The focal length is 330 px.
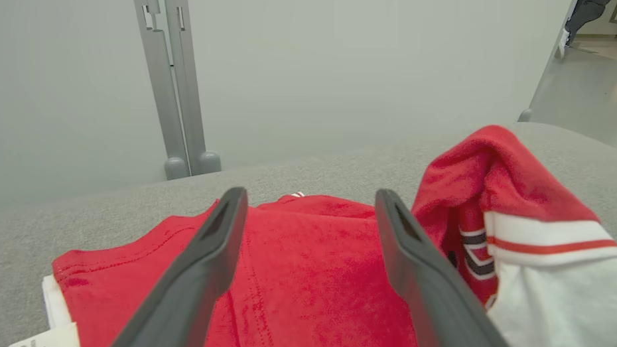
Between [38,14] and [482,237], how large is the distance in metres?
0.601

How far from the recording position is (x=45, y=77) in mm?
477

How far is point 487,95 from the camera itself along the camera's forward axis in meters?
0.882

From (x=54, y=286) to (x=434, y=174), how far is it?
244mm

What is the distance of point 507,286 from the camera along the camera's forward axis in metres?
0.128

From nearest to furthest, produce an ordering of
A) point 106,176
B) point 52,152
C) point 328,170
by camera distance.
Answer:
point 328,170 → point 52,152 → point 106,176

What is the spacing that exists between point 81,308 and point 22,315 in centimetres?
4.4

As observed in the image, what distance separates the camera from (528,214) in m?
0.128

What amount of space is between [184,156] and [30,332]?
18.84 inches

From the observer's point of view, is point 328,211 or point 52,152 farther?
point 52,152

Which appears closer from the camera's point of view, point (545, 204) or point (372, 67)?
point (545, 204)

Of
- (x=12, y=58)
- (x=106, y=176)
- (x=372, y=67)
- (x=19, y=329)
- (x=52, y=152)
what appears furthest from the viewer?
(x=372, y=67)

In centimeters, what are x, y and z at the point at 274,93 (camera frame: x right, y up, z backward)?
(-6.5, 15.8, -63.9)

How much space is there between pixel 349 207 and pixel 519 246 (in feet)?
0.469

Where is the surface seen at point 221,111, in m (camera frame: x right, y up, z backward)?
(-0.165, 0.119, -0.617)

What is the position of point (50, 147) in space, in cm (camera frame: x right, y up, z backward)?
(-43.7, 4.4, -52.8)

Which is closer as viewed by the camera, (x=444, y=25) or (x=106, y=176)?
(x=106, y=176)

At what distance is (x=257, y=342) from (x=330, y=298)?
52 millimetres

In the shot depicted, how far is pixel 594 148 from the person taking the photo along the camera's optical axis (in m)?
0.502

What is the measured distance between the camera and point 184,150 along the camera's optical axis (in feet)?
2.063

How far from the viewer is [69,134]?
1.740ft

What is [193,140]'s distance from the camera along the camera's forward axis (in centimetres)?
62.5

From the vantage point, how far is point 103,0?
461 millimetres
